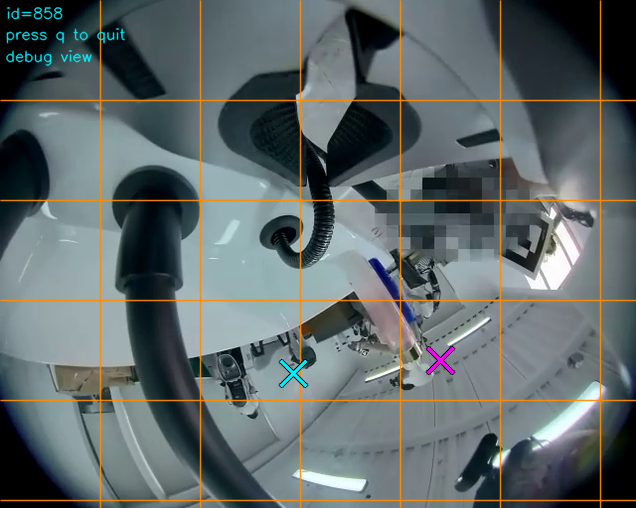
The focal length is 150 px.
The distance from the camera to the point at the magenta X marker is 2.45 meters.
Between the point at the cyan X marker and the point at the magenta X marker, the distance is 3.56 meters.
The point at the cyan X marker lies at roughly 3.26 meters from the camera.
